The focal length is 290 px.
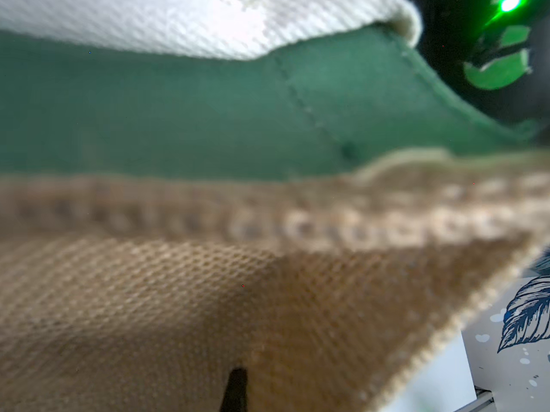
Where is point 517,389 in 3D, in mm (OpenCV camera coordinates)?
(516, 369, 661)

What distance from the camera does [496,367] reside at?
27.22 inches

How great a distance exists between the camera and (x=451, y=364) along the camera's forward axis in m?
0.61

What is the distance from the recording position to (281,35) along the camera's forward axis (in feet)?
0.21

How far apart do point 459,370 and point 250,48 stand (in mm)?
759

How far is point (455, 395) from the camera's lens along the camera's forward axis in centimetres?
58.1

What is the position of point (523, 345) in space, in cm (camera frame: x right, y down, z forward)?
(52.9, 28.2, 66.8)

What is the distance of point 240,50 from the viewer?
6.4 centimetres

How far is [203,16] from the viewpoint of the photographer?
0.06 m

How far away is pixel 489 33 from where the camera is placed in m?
0.07

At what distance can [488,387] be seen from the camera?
69.6 cm

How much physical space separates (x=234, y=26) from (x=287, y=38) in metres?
0.01

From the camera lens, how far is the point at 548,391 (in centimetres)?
62.7

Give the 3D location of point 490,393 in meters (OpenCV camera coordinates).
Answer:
(0.482, 0.398, 0.689)
